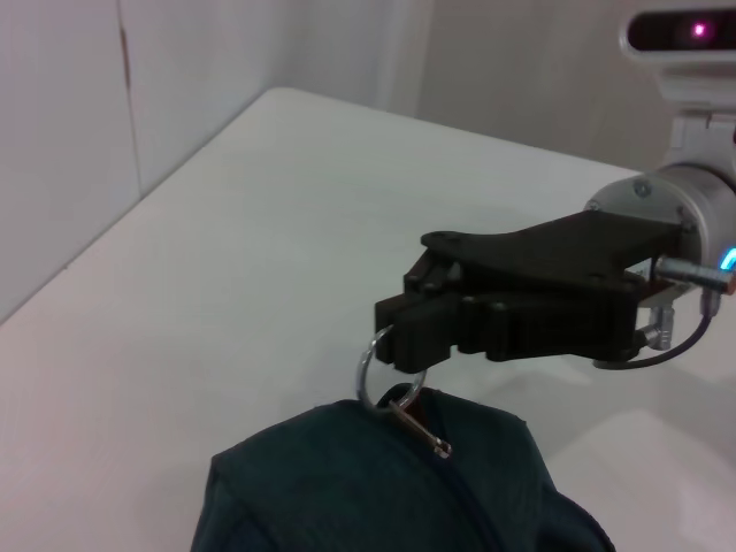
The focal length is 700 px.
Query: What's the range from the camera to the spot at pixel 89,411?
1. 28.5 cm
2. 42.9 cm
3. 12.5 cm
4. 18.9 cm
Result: 2.
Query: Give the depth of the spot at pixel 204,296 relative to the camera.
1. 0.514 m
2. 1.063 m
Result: 1.
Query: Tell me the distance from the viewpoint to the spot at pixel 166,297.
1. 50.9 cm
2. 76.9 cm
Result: 1.
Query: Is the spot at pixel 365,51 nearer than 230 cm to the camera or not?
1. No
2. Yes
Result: 2.
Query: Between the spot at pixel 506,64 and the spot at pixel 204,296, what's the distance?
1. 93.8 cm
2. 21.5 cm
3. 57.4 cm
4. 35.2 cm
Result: 1.
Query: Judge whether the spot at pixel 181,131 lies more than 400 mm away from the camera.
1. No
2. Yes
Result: 2.
